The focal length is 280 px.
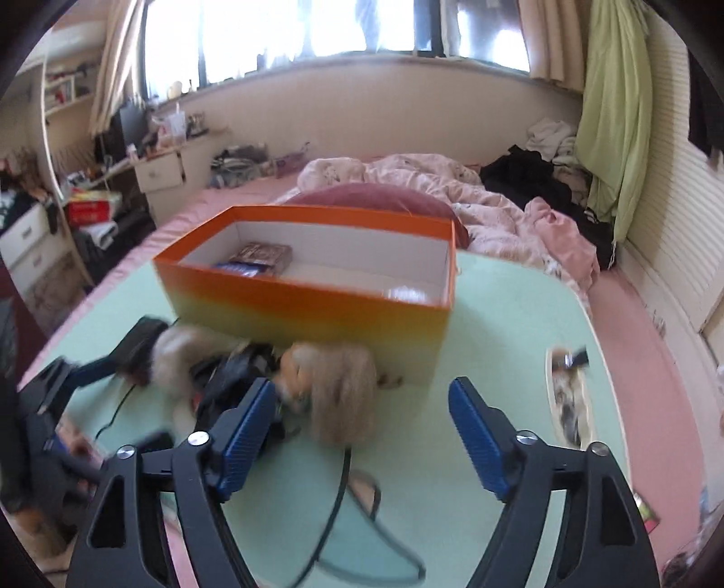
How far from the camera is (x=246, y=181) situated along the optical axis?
3.983ft

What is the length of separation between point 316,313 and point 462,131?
1.29m

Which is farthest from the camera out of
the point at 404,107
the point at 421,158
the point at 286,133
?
the point at 286,133

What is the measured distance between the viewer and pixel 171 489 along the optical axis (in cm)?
5.6

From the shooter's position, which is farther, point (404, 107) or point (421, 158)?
point (404, 107)

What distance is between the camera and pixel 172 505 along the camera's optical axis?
0.11 m

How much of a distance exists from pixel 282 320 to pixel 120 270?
37.29 inches

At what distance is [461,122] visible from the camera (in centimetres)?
100.0

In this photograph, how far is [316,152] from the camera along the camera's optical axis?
4.112 feet

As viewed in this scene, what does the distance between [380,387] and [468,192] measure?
1.972ft

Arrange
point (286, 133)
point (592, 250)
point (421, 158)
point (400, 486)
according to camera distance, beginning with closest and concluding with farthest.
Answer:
point (400, 486) → point (592, 250) → point (421, 158) → point (286, 133)

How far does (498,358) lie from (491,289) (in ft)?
0.32

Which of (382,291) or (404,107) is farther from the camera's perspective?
(404,107)

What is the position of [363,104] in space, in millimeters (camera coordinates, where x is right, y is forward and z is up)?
(17, 1052, 960)

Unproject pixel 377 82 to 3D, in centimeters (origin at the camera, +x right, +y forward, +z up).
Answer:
(7.9, 96.5, 104.0)

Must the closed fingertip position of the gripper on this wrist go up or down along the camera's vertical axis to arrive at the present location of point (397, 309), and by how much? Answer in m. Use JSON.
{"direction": "up", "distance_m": 0.037}

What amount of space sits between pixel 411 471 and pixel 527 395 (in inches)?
4.24

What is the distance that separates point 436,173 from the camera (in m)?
0.75

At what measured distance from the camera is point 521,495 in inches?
1.83

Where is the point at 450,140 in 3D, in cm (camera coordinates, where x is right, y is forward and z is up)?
(41.6, 107.4, 78.2)

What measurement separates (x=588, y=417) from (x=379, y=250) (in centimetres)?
24.6

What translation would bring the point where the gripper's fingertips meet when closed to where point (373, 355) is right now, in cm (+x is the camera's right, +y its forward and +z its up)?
(0.8, 4.5, 0.8)

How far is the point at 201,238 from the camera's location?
25.4 cm

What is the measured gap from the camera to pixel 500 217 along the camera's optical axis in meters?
0.52

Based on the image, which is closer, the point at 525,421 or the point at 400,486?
the point at 400,486

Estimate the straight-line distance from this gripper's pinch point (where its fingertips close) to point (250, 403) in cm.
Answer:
5.7

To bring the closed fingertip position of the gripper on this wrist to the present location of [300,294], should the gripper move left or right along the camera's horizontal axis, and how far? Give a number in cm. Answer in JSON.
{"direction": "left", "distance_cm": 3.5}
